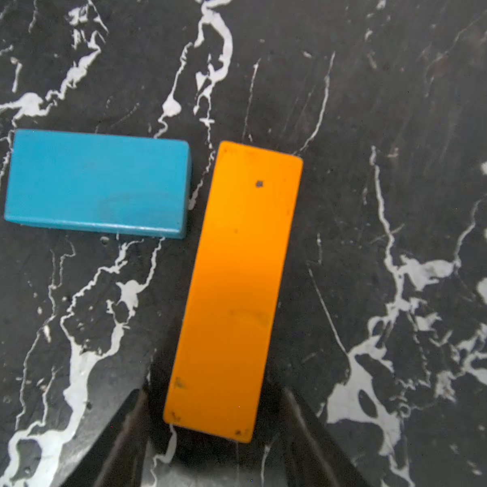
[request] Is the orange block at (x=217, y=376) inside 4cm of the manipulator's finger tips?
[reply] Yes
